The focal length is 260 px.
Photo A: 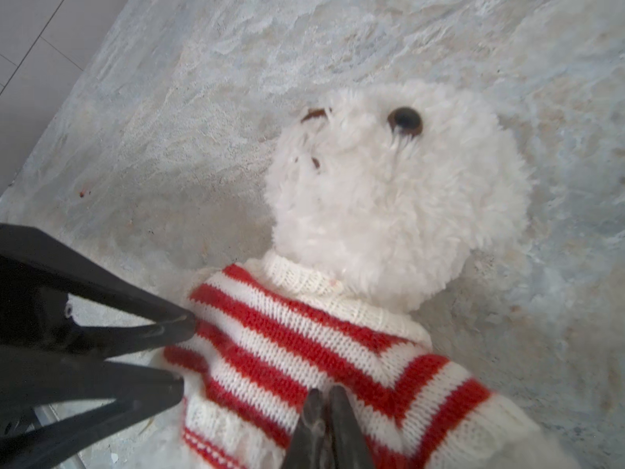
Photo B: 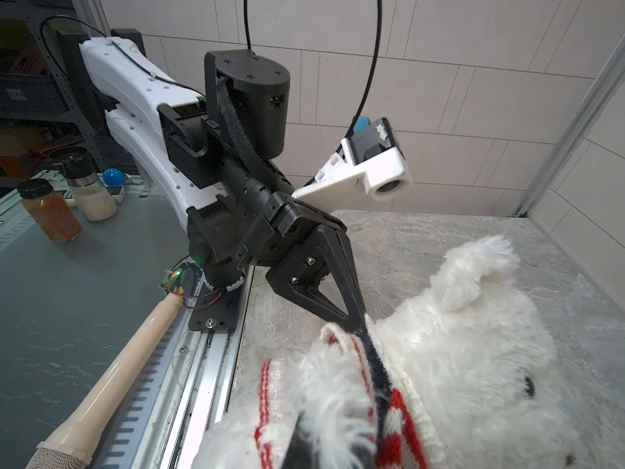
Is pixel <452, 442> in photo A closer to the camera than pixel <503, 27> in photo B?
Yes.
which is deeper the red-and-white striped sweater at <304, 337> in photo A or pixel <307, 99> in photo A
pixel <307, 99> in photo A
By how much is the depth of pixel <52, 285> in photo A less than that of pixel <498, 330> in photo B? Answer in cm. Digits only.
2.2
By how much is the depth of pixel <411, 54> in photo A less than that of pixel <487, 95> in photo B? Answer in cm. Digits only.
36.6
